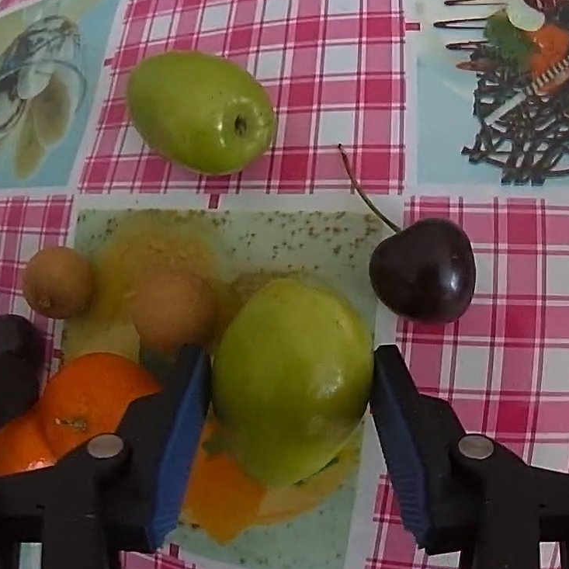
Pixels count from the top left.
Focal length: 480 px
Input: To slide the green fruit located at 295,362 until it touches the green apple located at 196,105, which way, left or right, must the green fruit located at 295,362 be pushed as seen in the image?
A. right B. left
Output: B.
Input: In a mirror-image copy of this photo, is the green fruit located at 295,362 to the left or right of the green apple?
A. right B. left
Output: B.
Input: Taking the top-left corner as the origin, which would have the maximum y pixel coordinate, the green fruit located at 295,362 or the green apple?
A. the green fruit B. the green apple
Output: A.
